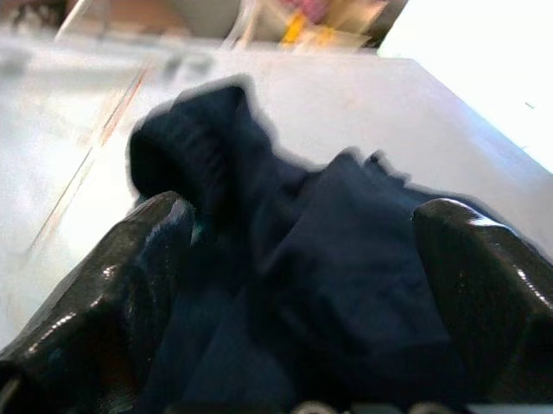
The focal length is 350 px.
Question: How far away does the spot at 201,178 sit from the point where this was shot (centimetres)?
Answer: 15.7

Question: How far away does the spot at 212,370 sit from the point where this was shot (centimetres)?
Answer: 14.3

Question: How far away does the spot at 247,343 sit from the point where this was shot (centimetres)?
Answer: 15.2

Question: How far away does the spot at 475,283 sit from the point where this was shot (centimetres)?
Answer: 7.3

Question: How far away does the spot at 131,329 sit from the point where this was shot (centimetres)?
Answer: 6.4

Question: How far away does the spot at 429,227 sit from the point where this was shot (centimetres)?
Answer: 9.4

